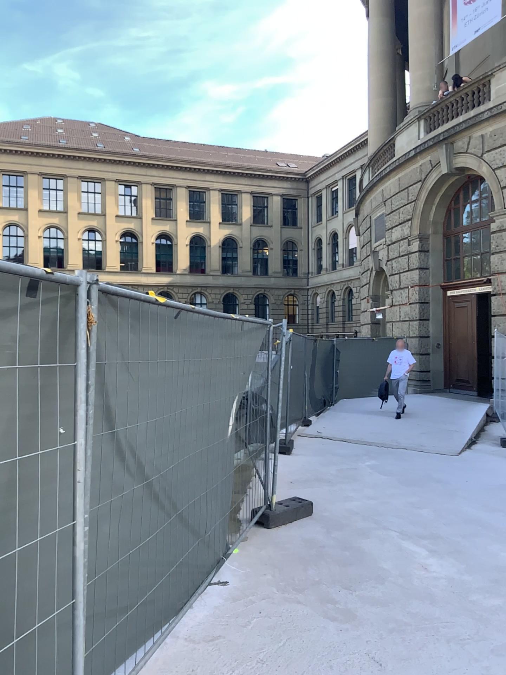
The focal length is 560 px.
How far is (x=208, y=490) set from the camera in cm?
425

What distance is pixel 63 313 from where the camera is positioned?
2.14 metres

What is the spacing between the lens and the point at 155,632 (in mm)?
3152

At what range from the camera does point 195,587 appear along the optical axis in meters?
3.76

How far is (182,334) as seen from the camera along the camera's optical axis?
3.47m

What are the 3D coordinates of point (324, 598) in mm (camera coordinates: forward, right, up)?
(3805, 488, -1812)

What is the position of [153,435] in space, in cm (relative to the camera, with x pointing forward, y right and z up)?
(329, -58, -61)

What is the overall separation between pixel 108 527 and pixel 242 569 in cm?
171

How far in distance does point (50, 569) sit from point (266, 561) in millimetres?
2337

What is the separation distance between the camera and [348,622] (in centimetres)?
350

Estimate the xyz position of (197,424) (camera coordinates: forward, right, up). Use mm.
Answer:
(4031, -388, -675)

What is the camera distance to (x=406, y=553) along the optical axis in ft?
15.2

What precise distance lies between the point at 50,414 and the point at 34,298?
54 cm

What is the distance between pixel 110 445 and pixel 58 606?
70cm

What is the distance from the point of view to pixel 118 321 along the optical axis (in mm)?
2535

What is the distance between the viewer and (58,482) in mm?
2410
